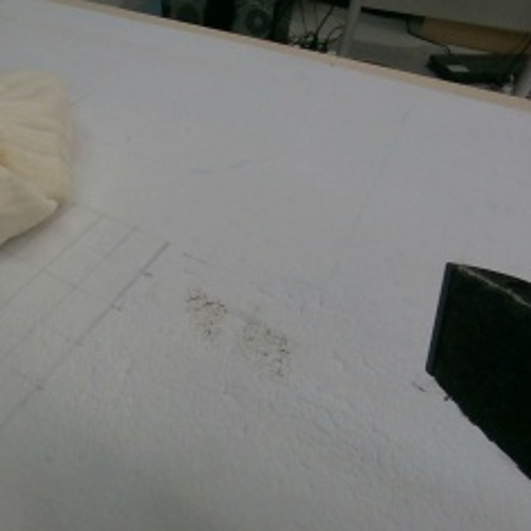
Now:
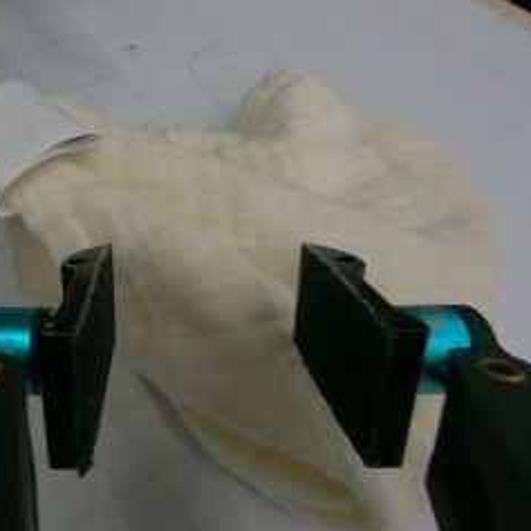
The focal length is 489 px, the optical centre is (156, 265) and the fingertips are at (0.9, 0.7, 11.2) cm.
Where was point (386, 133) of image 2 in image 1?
[7, 75]
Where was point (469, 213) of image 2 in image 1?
[45, 91]
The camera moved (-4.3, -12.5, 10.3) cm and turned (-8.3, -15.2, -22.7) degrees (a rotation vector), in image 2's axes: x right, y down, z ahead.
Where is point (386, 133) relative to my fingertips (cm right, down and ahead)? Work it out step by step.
In image 1: (7, 75)
Lens distortion: small
Without the rotation = (7, 75) rotated by (8.3, 15.2, 22.7) degrees = (234, -25)
Shift in y = -25 - 133 = -158 px
Pixels from centre = -25 - 265 = -290 px
Depth = (focal length * move down - pixels from centre * move ahead) / shift = (489 * (-12.5) - (-290) * 10.3) / (-158) = (-6112.5 - (-2987)) / (-158) = -3125.5 / (-158) = 19.8 cm
Right of the camera = (x - centre x) * depth / focal length = (386 - 156) * 19.8 / 489 = 9.3 cm
Down from the camera = (y - centre y) * depth / focal length = (133 - 265) * 19.8 / 489 = -5.3 cm
Offset = (right, down, depth) - fingertips = (9.3, -5.3, 19.8) - (0.9, 0.7, 11.2) = (8.4, -6.0, 8.6) cm
Would closing now pinch that exact spot? no
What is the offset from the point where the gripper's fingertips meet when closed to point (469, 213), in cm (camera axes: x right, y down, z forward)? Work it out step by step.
In image 1: (45, 91)
Lens distortion: small
Without the rotation = (45, 91) rotated by (8.3, 15.2, 22.7) degrees = (265, 3)
Shift in y = 3 - 213 = -210 px
Pixels from centre = 3 - 265 = -262 px
Depth = (focal length * move down - pixels from centre * move ahead) / shift = (489 * (-12.5) - (-262) * 10.3) / (-210) = (-6112.5 - (-2698.6)) / (-210) = -3413.9 / (-210) = 16.3 cm
Right of the camera = (x - centre x) * depth / focal length = (469 - 156) * 16.3 / 489 = 10.4 cm
Down from the camera = (y - centre y) * depth / focal length = (213 - 265) * 16.3 / 489 = -1.7 cm
Offset = (right, down, depth) - fingertips = (10.4, -1.7, 16.3) - (0.9, 0.7, 11.2) = (9.5, -2.4, 5.1) cm
Would closing now pinch that exact spot? no
